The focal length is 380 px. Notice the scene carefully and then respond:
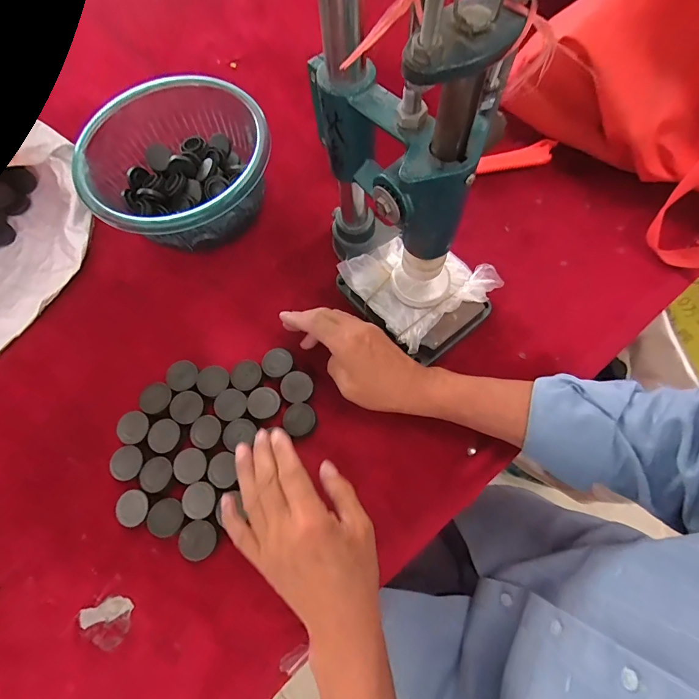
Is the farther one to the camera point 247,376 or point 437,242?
point 247,376

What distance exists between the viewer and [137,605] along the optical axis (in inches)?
13.62

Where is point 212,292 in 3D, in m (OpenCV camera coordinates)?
(-0.163, -0.068, 0.455)

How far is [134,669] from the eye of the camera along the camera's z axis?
330mm

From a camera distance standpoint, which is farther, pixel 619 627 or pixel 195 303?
pixel 195 303

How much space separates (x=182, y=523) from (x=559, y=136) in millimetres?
613

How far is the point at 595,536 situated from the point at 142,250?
2.132ft

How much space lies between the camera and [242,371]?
0.402 m

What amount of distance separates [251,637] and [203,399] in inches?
8.54

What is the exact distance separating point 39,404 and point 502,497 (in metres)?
0.556

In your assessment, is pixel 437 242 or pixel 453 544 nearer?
pixel 437 242

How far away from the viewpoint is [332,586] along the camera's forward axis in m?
0.273

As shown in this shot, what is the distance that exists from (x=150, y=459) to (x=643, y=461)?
1.427ft

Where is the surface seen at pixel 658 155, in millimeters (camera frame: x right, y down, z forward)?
(343, -215, 426)

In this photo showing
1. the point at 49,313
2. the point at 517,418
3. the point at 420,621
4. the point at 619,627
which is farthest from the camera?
the point at 49,313

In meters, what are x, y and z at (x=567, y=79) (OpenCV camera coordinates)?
(0.244, -0.301, 0.427)

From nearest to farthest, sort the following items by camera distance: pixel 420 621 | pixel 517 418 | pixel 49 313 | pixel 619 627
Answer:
pixel 619 627 → pixel 517 418 → pixel 420 621 → pixel 49 313

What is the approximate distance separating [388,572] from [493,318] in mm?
274

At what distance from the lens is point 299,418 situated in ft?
1.251

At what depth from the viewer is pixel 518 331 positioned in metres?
0.414

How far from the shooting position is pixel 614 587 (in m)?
0.282

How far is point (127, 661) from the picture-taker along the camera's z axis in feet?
1.088

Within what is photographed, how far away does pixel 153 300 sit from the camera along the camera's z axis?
0.462m
